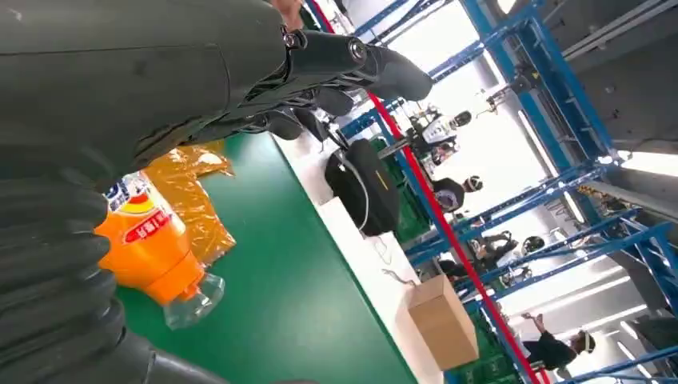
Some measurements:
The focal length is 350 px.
viewer distance to point (442,127) (feet):
9.4
